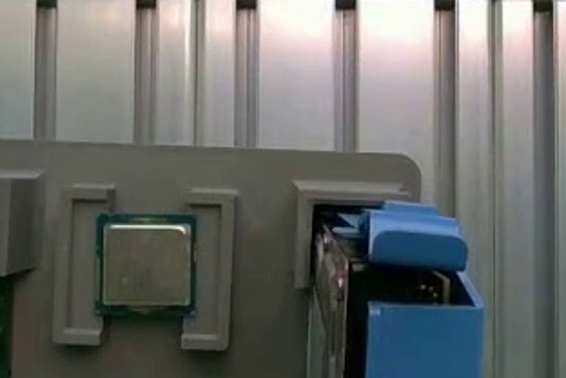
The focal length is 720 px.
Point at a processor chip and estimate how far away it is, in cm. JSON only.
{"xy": [146, 260], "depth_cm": 26.2}
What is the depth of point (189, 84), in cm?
28.5
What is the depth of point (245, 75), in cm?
28.7
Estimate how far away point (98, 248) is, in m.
0.264
